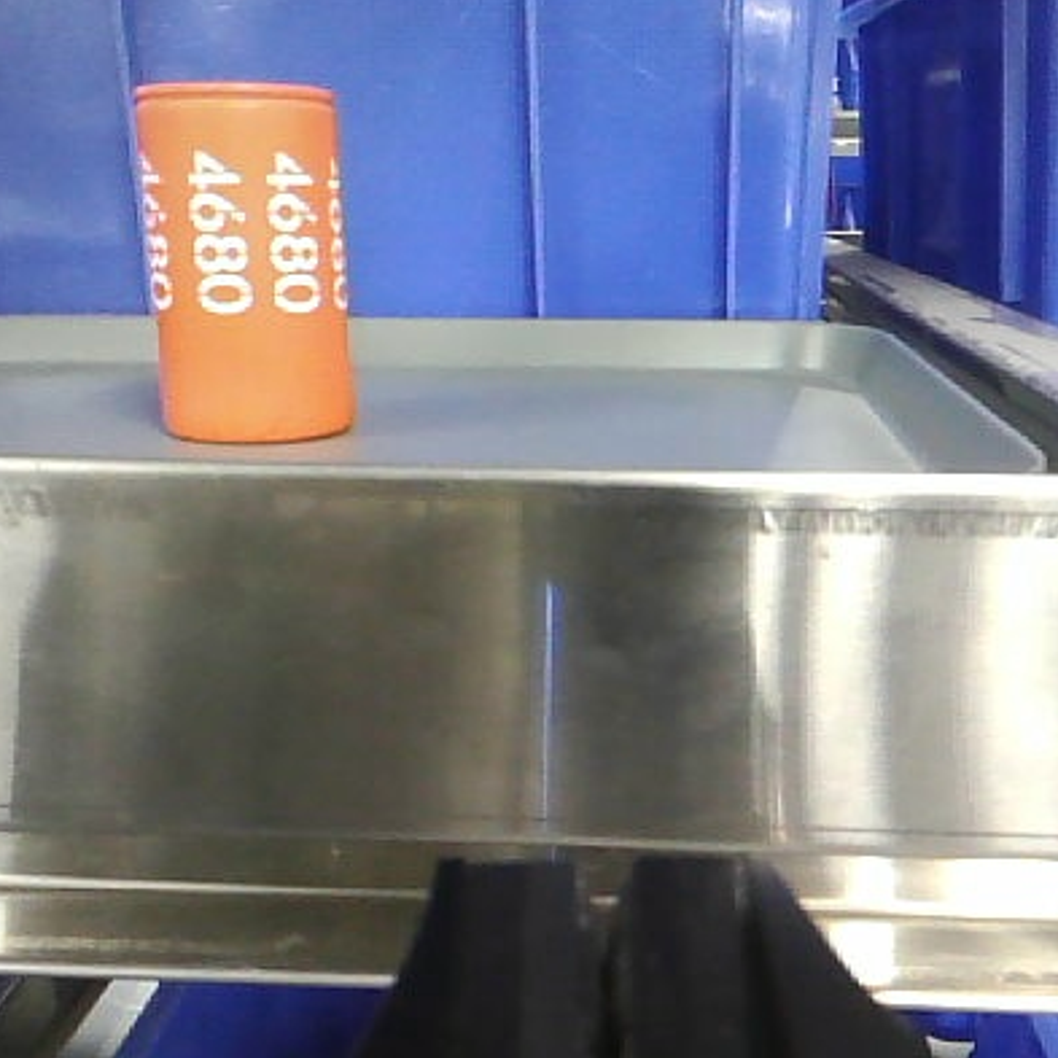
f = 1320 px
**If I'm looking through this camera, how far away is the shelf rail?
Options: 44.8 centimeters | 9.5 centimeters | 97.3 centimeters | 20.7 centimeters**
20.7 centimeters

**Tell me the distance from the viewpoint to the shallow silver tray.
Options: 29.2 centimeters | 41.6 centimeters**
41.6 centimeters

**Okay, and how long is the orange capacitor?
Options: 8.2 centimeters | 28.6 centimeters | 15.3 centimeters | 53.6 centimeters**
8.2 centimeters

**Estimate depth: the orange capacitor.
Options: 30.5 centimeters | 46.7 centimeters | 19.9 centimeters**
30.5 centimeters

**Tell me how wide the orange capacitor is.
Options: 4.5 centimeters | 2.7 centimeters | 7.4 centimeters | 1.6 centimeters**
4.5 centimeters

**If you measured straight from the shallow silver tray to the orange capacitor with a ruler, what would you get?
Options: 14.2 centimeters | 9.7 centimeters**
14.2 centimeters

